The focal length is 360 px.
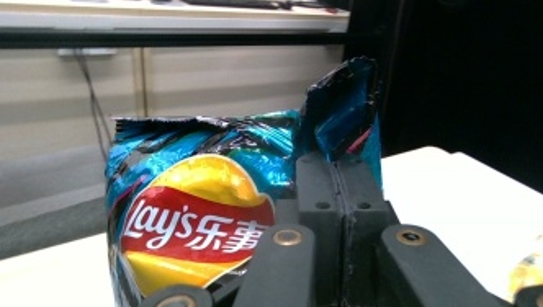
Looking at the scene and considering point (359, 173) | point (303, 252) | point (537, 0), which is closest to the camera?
point (303, 252)

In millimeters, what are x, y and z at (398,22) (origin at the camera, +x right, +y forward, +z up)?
(515, 1408, 533)

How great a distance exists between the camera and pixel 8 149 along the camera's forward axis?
1.199 metres

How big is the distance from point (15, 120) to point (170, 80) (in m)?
0.520

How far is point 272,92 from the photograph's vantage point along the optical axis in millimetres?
1777

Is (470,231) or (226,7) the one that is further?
(226,7)

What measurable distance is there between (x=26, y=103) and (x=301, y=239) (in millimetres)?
1359

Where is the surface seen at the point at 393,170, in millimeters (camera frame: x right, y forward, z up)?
(204, 580, -29)

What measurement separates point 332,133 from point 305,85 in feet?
5.975

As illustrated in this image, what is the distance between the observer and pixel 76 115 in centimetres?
126.9

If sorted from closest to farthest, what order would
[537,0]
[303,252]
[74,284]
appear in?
[303,252]
[74,284]
[537,0]

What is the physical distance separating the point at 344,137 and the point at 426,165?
0.554m

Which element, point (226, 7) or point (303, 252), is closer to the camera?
point (303, 252)

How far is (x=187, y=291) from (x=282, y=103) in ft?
5.937

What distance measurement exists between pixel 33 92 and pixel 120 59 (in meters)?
0.283

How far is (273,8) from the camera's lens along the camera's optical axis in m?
1.608

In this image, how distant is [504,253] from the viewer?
1.420 ft

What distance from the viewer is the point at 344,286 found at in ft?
0.269

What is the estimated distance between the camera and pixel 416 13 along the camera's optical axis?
1.433 m

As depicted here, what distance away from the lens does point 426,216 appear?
0.483 metres

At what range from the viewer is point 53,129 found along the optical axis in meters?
1.248

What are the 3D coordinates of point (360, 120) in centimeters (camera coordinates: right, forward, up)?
(2.8, 11.1, 1.1)

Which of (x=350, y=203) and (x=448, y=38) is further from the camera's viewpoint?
(x=448, y=38)
